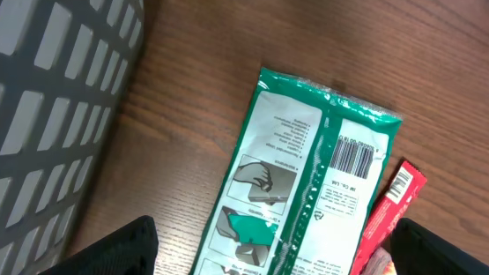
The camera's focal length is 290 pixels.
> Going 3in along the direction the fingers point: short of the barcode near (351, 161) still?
yes
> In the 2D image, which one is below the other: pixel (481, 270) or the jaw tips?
pixel (481, 270)
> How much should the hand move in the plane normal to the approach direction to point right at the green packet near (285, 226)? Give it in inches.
0.4 right, 4.4 down
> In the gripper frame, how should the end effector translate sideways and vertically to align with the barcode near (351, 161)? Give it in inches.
2.8 right, 2.6 down
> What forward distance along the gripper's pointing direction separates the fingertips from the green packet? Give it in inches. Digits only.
4.6
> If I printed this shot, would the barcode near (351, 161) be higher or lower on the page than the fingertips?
higher
